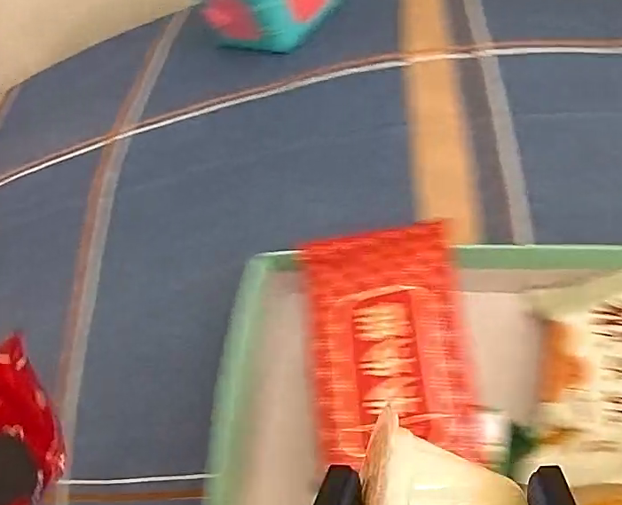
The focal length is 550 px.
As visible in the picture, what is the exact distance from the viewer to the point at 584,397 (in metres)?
0.17

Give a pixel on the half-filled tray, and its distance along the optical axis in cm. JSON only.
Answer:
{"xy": [233, 351], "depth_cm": 21.2}

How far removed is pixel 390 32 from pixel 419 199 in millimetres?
140

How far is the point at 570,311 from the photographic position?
18.7cm

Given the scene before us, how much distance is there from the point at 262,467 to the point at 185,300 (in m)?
0.10

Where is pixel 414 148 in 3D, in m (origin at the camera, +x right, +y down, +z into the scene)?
(0.051, -0.053, 0.272)

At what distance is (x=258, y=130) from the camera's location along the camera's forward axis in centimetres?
31.5

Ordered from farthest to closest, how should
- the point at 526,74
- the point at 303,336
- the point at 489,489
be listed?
the point at 526,74, the point at 303,336, the point at 489,489

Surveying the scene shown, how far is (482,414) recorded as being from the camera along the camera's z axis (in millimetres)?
168

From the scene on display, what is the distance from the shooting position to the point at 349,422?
174mm

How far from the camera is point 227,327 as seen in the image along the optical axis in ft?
0.83

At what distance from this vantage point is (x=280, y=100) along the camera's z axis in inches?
12.75

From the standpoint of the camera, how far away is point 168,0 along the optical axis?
1.543 ft

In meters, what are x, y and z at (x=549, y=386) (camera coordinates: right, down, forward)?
(0.084, 0.047, 0.176)

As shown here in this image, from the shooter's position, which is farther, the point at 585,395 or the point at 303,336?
the point at 303,336

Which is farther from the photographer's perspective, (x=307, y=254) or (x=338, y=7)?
(x=338, y=7)

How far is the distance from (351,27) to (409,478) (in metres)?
0.31

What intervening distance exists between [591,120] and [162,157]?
0.25 meters
